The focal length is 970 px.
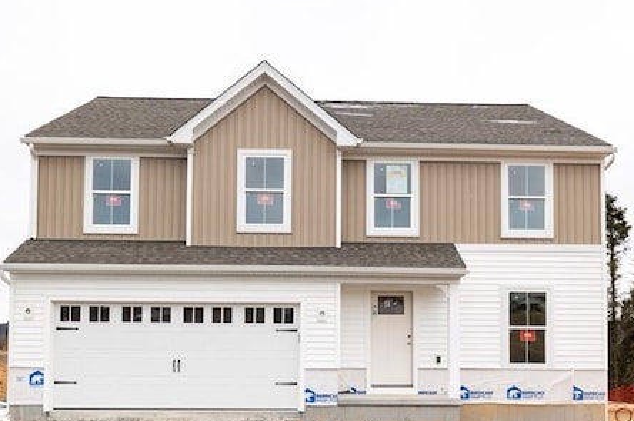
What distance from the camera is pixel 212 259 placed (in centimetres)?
1975

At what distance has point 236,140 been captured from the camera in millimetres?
20745

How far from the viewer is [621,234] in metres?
50.8

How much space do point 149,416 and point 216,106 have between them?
6.49m

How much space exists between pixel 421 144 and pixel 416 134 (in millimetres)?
714

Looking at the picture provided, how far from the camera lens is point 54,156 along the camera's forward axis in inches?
828

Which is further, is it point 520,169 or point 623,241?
point 623,241

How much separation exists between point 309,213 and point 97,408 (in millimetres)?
5879

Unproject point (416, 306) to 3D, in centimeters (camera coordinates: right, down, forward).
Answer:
(213, 205, 2089)

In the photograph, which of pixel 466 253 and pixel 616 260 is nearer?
pixel 466 253

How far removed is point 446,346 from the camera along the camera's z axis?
20778mm

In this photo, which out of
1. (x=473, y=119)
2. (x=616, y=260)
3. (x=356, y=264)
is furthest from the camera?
(x=616, y=260)

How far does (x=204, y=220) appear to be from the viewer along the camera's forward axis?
67.6 feet

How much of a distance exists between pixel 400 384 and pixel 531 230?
443 centimetres

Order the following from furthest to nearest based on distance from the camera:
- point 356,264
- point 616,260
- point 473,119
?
point 616,260 → point 473,119 → point 356,264

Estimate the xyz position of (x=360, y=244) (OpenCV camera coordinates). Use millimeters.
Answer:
(942, 741, 21075)

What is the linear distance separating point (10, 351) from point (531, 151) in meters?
11.7

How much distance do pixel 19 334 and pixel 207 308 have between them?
148 inches

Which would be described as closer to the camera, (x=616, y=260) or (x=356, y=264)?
(x=356, y=264)

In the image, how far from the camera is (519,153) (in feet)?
70.2

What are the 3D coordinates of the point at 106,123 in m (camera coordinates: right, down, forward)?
(-4.75, -1.96, 21.99)

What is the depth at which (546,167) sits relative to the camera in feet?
70.8

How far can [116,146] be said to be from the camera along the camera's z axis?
20986mm
